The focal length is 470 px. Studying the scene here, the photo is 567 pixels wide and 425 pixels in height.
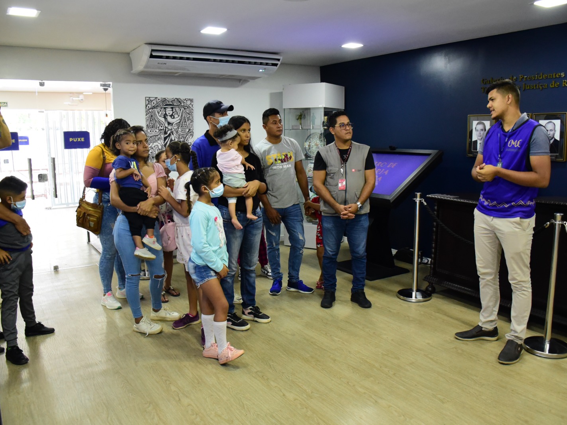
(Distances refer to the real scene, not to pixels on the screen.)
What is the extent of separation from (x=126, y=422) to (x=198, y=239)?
107 cm

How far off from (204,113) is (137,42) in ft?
6.76

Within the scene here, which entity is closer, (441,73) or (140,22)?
(140,22)

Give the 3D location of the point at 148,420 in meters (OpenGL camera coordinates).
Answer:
(-0.72, -1.11, -2.53)

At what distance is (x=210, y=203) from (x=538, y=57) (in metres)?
3.60

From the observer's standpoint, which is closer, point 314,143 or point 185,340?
point 185,340

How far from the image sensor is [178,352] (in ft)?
11.0

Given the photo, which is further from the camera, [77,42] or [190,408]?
[77,42]

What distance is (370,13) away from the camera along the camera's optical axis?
158 inches

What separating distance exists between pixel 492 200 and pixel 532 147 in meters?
0.41

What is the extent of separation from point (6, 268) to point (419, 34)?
429cm

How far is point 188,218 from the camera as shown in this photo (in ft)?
11.5

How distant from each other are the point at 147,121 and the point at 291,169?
2.71 meters

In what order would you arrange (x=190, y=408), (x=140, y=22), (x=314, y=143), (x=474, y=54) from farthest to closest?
(x=314, y=143) → (x=474, y=54) → (x=140, y=22) → (x=190, y=408)

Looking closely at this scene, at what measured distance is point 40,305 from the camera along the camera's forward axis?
4332 mm

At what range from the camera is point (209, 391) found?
281 centimetres

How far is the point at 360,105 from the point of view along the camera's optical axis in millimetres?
6557

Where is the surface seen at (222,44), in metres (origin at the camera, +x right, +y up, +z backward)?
(-0.71, 1.95, -5.50)

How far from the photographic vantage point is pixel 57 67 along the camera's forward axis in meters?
5.53

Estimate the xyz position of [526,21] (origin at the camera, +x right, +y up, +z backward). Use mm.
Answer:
(2218, 1745, -4263)

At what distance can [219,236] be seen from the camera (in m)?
3.03

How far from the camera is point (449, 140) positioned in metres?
5.42

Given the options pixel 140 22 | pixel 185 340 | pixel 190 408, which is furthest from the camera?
pixel 140 22
